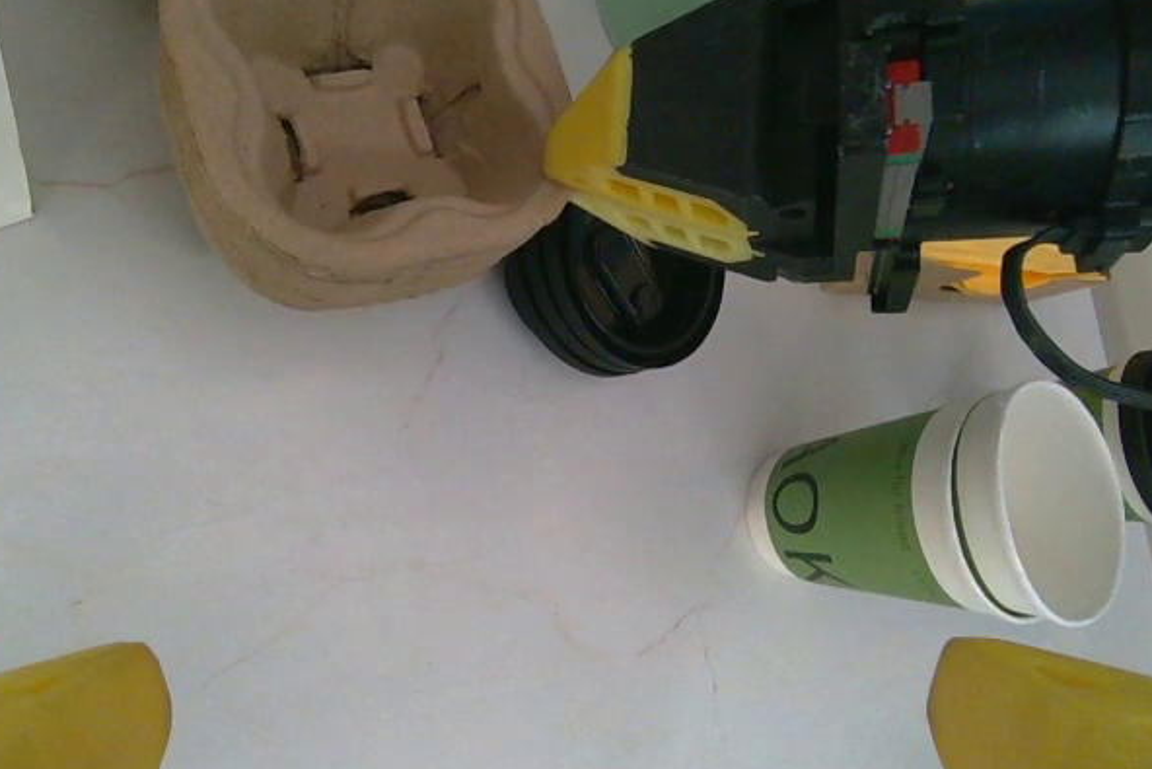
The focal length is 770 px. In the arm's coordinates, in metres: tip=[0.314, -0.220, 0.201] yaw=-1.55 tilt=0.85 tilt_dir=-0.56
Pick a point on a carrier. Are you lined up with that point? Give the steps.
Carrier: pixel (359, 106)
Spot straight below the gripper: (246, 619)
Gap right in the image ≈ 0.012 m
Gap up in the image ≈ 0.160 m
Image right, in the arm's axes = (cos(yaw), sin(yaw)) = (cos(-1.55), sin(-1.55)) = (0.021, -1.000)
Image up, in the arm's axes = (-sin(yaw), cos(yaw)) = (1.000, 0.021)
Move = gap right × image right + gap up × image up = 0.012 × (0.021, -1.000) + 0.160 × (1.000, 0.021) = (0.160, -0.009) m
Target = tip + move = (0.314, -0.220) + (0.160, -0.009) = (0.474, -0.229) m
Length of the move = √(0.160² + (-0.009)²) = 0.160 m
Lined up (within 0.02 m)? 0.160 ≥ 0.02, so no
